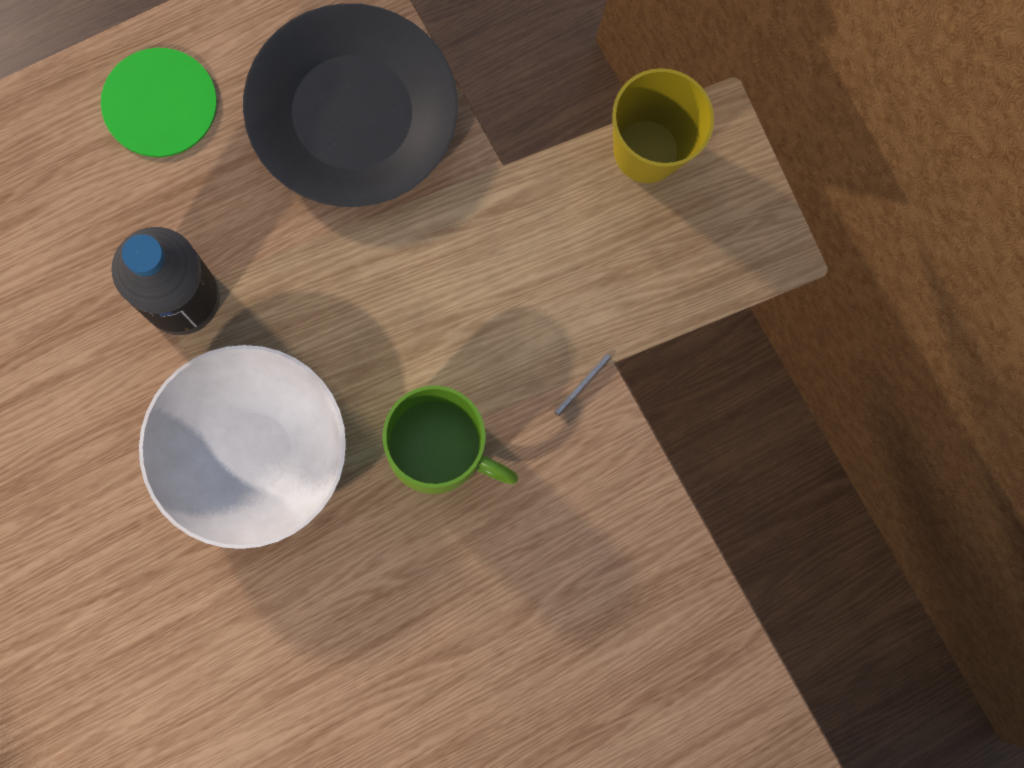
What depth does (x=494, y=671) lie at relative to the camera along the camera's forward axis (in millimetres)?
1084

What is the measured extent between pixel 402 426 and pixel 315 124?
0.289 metres

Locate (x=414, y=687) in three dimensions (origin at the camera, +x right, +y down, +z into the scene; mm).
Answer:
(-84, 260, 1078)

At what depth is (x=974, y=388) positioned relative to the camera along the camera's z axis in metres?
1.324

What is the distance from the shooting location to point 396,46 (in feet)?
3.787

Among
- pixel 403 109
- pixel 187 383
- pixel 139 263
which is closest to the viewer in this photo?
pixel 139 263

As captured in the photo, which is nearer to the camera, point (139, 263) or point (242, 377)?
point (139, 263)

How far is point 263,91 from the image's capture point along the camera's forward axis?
1.135 meters

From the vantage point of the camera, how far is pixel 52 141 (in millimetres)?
1133

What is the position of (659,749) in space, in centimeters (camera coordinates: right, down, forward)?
(12.7, 31.4, 108.2)

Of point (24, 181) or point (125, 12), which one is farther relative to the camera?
point (125, 12)

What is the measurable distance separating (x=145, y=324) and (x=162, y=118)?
19.0 cm

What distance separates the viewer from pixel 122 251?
0.967m

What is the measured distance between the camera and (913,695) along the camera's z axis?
1.769 meters

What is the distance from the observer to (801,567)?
5.865 ft

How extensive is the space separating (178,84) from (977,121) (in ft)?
2.321

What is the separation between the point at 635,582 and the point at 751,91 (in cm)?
65.8
